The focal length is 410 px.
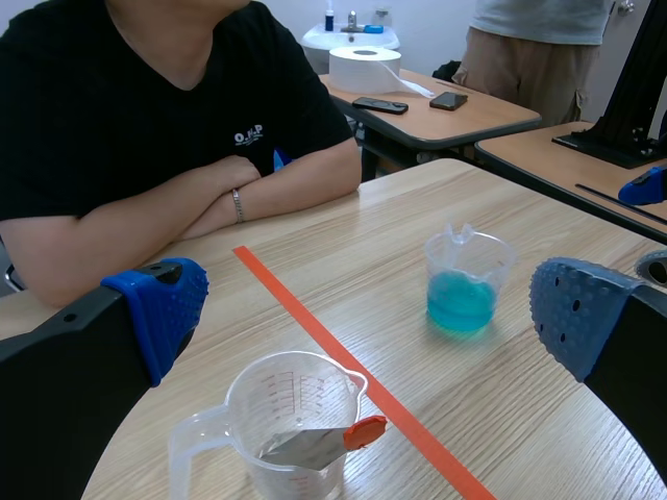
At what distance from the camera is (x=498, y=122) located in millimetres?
1115

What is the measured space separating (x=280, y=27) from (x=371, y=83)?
2.157 feet

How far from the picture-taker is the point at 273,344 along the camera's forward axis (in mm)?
443

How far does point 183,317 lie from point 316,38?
237.9 cm

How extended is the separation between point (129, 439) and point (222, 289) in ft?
0.675

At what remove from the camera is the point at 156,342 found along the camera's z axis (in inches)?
3.72

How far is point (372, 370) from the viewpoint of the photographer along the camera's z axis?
0.417m

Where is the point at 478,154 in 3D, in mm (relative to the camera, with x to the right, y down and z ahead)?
(328, -239, 943)

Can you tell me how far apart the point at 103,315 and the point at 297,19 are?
2565mm

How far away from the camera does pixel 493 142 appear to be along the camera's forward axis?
38.40 inches

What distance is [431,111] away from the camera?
1.165 m

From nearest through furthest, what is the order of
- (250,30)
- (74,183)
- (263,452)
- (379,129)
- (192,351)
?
(263,452)
(192,351)
(74,183)
(250,30)
(379,129)

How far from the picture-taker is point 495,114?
117.5 cm

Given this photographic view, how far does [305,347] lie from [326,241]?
21.0cm

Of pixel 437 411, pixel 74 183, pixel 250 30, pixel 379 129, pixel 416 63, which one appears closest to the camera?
pixel 437 411

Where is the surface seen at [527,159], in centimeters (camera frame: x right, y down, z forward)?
(41.7, -21.5, 88.9)

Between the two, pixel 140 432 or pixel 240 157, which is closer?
pixel 140 432

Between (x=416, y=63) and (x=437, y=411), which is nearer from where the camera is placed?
(x=437, y=411)

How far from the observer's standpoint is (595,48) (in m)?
1.314

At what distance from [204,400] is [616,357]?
0.369 metres

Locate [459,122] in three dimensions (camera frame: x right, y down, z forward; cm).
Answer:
(33.1, -36.9, 110.7)

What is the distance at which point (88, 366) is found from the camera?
75 millimetres

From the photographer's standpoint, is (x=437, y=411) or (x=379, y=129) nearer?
(x=437, y=411)
